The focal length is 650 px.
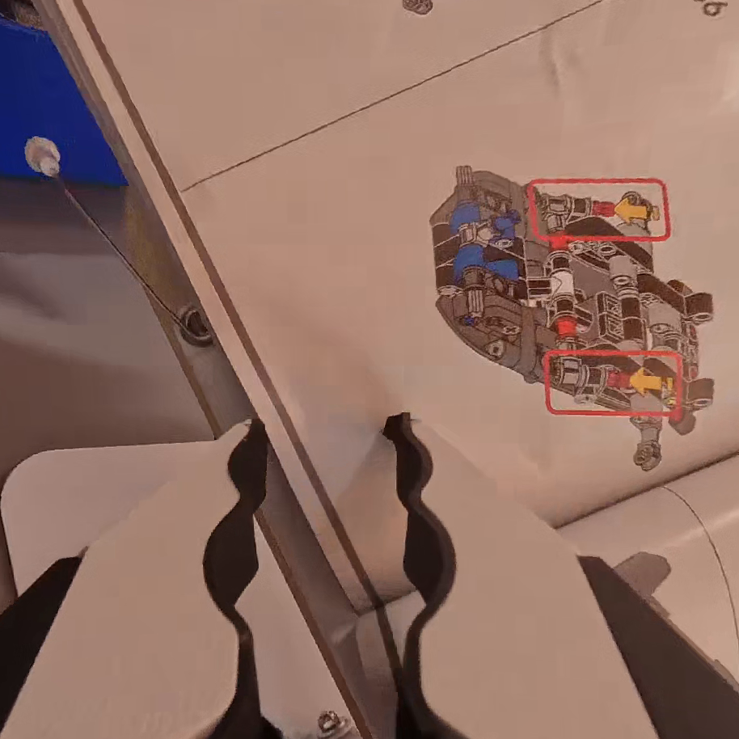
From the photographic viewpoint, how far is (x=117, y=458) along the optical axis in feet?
1.078

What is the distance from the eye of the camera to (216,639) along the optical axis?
0.074 meters

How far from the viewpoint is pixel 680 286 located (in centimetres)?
17.2

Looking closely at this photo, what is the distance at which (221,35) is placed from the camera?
19.0 cm

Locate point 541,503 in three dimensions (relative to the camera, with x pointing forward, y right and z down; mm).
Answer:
(156, 41, 34)

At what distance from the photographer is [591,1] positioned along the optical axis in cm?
19.7

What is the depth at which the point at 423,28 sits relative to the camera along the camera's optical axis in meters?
0.192

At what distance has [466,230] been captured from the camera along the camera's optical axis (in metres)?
0.173

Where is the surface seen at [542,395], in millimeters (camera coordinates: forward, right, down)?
(162, 41, 9)

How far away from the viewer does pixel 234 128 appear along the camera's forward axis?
0.181m

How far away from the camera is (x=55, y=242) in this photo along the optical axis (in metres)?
0.375
